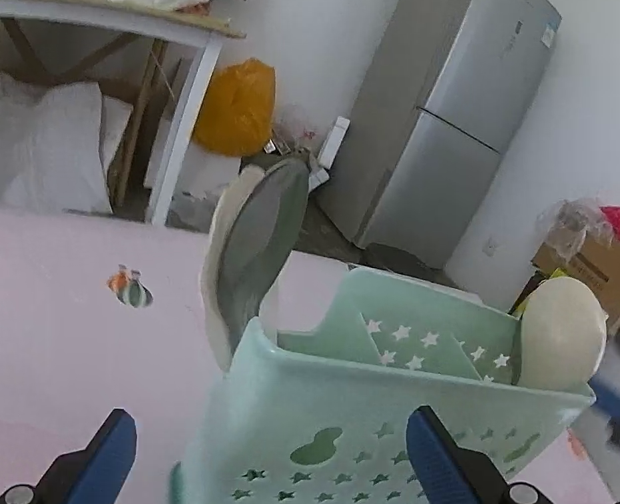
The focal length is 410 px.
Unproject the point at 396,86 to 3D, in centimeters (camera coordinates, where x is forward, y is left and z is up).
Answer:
(181.1, -41.8, 79.3)

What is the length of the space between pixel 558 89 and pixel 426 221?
101.9 cm

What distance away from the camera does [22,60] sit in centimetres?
128.1

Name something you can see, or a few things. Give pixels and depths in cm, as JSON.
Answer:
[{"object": "mint green utensil caddy", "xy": [377, 431], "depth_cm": 12.7}, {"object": "yellow bag", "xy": [238, 105], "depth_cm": 151.7}, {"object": "grey fridge", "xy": [457, 105], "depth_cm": 166.8}, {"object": "white spoon", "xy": [258, 265], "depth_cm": 13.2}, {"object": "cluttered white table", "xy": [18, 11], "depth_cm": 53.7}, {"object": "pink table", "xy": [18, 351], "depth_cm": 20.7}]

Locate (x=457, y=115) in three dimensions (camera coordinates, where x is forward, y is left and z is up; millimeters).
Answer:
(1695, -665, 625)

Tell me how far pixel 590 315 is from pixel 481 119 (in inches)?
71.49

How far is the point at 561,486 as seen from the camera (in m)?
0.310

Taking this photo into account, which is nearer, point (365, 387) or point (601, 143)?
point (365, 387)

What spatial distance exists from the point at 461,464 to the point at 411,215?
6.198 ft

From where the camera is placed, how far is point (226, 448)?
121 millimetres

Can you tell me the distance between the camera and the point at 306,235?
1.850 m

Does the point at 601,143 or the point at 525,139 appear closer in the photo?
the point at 601,143

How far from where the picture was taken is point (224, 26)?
683 millimetres

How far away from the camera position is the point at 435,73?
159.1 cm

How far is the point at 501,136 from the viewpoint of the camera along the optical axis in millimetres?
1827

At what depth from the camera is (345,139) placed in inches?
82.73

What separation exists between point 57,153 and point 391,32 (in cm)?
168.6

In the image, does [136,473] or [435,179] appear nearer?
[136,473]
